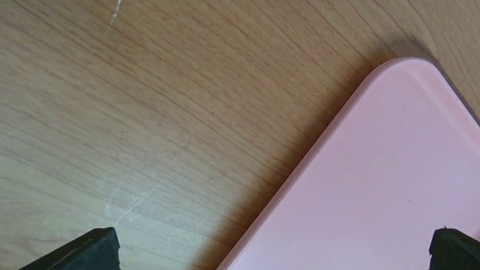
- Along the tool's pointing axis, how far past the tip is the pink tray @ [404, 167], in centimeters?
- Still 12.6 cm.
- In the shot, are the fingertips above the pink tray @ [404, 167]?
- No.
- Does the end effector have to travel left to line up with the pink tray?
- No.
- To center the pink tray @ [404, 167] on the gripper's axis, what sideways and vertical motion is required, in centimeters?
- Shift 8.9 cm right and 4.9 cm down.
